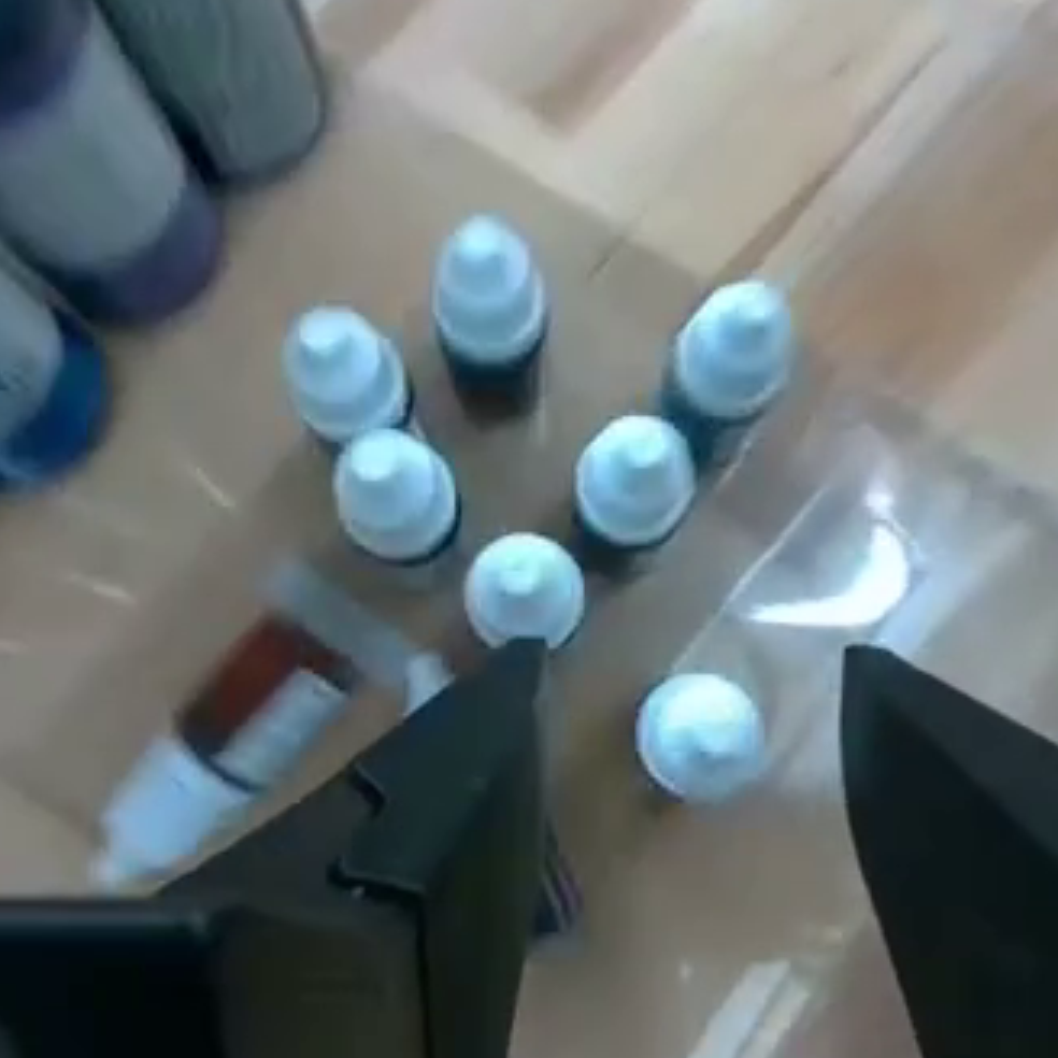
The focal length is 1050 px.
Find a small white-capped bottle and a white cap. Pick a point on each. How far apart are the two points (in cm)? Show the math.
Small white-capped bottle: pixel (633, 472), depth: about 14.7 cm
White cap: pixel (698, 717), depth: about 13.9 cm
Gap across the image: about 3.4 cm
Depth gap = 14.7 - 13.9 = 0.8 cm
Total distance = sqrt(gap across the image^2 + depth gap^2) = sqrt(3.4^2 + 0.8^2) = 3.5 cm
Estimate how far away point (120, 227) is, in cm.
16.9
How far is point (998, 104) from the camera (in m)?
0.218
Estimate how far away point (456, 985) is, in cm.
6.6
